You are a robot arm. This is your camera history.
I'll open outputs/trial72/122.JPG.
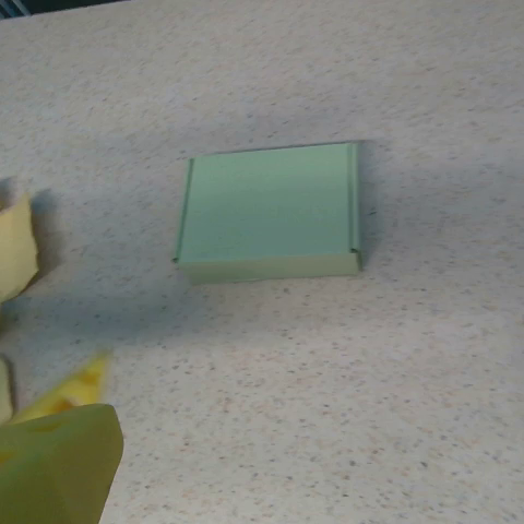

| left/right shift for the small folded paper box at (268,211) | left 0.048 meters |
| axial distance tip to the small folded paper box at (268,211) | 0.263 meters |
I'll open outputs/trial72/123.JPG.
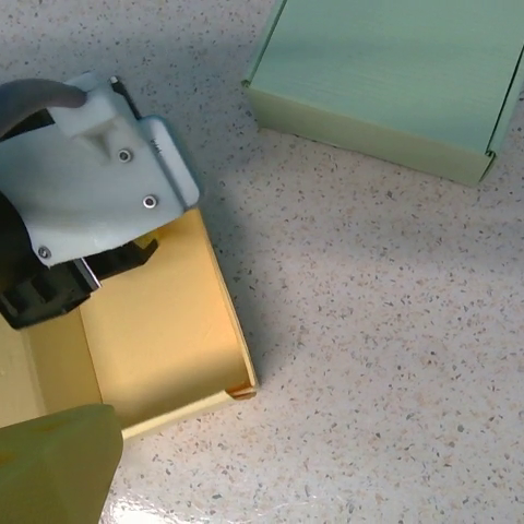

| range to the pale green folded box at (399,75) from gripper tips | 0.204 meters |
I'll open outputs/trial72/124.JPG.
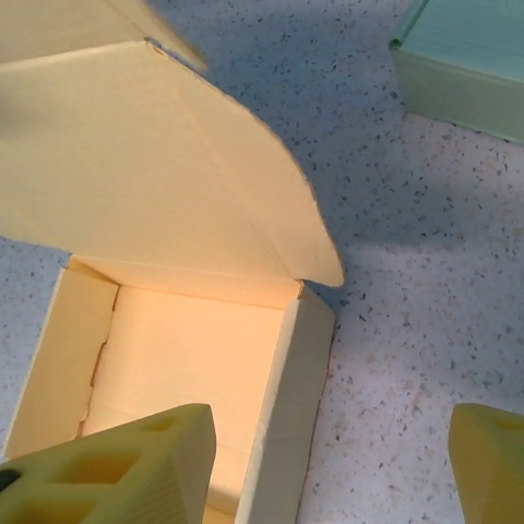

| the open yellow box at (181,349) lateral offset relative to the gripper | left 0.079 meters |
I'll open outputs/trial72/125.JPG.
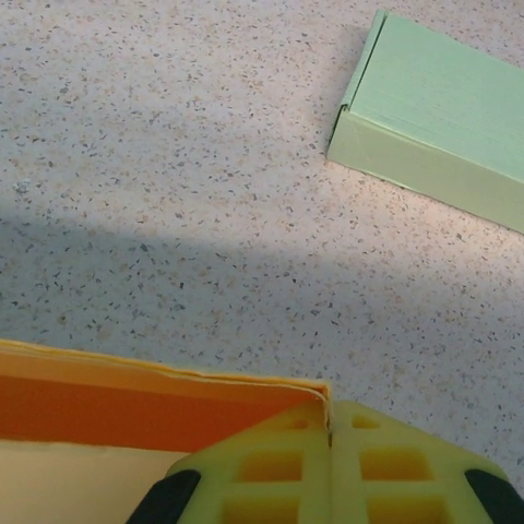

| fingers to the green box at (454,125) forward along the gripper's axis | 0.201 meters |
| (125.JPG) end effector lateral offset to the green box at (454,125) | right 0.076 meters |
